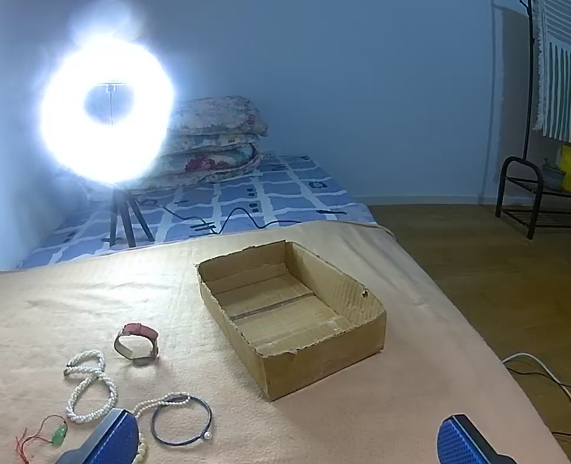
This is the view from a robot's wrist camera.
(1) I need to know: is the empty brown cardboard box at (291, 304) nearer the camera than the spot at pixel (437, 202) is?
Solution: Yep
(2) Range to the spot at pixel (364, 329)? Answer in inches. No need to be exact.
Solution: 15
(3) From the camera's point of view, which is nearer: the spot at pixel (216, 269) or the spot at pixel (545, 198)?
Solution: spot at pixel (216, 269)
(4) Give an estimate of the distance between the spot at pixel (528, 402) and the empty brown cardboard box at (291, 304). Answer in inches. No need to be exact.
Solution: 14
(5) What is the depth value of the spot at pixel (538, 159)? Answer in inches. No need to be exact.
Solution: 77
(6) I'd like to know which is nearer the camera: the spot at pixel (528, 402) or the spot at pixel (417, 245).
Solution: spot at pixel (528, 402)
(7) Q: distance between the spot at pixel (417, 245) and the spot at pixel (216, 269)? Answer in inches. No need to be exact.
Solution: 47
